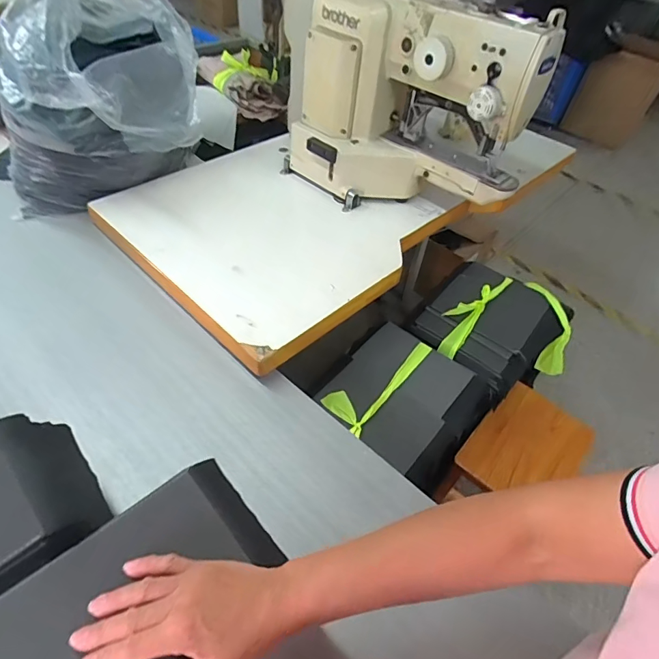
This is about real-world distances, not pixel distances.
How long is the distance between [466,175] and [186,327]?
2.006ft

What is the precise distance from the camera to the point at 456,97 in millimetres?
819

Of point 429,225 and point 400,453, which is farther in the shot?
point 429,225

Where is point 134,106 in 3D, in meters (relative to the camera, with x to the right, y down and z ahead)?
(-0.370, -0.423, 0.843)

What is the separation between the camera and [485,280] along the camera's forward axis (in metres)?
1.097

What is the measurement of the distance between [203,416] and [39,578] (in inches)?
12.60

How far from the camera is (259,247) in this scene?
90.2cm

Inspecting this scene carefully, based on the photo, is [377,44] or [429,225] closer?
[377,44]

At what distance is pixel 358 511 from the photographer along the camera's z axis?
615mm

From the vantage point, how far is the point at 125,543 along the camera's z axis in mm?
407

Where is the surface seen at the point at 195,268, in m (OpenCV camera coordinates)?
(-0.246, -0.111, 0.815)

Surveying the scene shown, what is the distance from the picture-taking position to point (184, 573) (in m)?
0.378

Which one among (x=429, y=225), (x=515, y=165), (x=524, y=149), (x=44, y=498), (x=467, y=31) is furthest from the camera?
(x=524, y=149)

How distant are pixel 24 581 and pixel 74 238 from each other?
74.1 cm

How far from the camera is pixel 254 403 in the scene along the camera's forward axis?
28.18 inches

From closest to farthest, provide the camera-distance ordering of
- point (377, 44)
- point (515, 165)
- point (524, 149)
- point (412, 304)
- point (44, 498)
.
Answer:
point (44, 498), point (377, 44), point (515, 165), point (524, 149), point (412, 304)

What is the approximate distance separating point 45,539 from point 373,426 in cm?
52.4

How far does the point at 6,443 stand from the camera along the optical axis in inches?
18.28

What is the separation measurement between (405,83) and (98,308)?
71.4cm

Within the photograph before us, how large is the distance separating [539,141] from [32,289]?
1.297m

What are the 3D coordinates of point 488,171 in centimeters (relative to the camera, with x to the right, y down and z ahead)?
(30.8, -30.7, 87.1)

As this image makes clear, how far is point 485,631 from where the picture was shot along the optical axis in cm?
55.3

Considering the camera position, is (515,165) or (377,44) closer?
(377,44)
